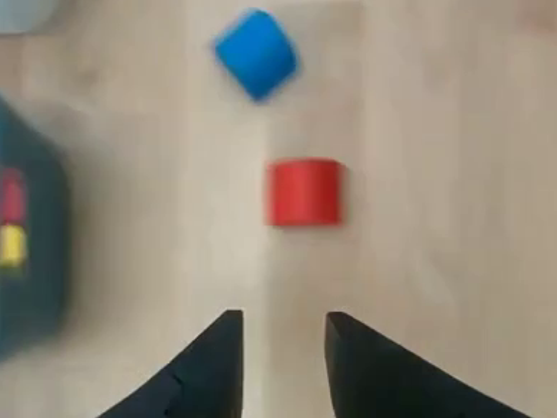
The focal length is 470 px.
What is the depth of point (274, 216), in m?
0.226
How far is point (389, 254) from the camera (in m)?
0.228
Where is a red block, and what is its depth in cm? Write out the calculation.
Location: (303, 180)
Edge pixels: (269, 191), (340, 191)
Size in the image = 340 − 269 = 71 px
True size ≈ 3.4 cm
Distance from the camera = focal length × true size / size in the image = 470 × 3.4 / 71 = 22.5 cm
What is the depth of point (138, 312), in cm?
24.5
